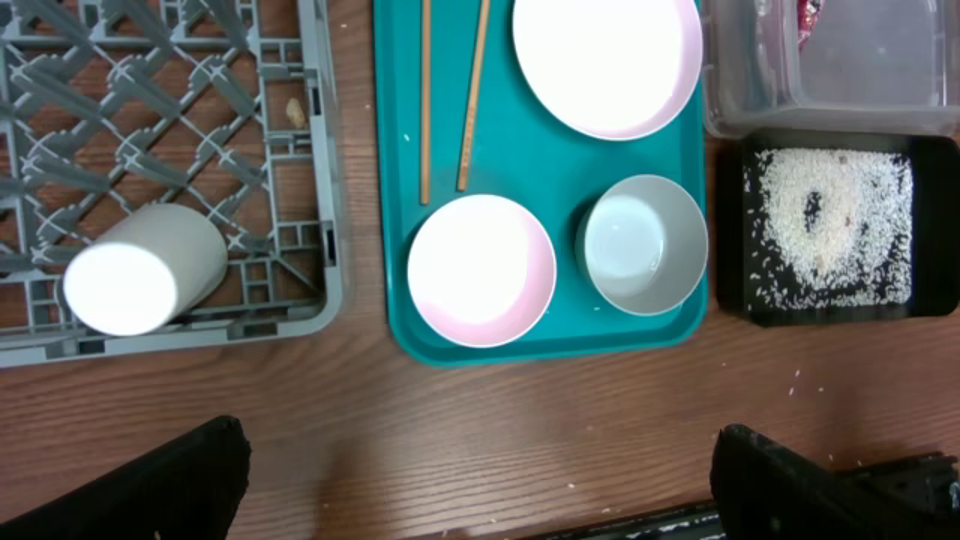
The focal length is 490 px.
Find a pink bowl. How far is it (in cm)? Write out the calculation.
Location: (482, 267)
Opposite edges: (482, 195), (482, 347)
Size in the image = 347 - 195 = 152 px
Real size ≈ 11.9 cm
Depth = focal length * real size / size in the image = 490 * 11.9 / 152 = 38.4 cm
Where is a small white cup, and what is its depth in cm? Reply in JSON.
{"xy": [152, 269], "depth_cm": 27.1}
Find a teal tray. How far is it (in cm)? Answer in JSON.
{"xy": [542, 165], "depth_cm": 44.0}
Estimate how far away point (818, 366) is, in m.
0.520
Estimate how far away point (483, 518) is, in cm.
44.0
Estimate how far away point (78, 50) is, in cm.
34.2
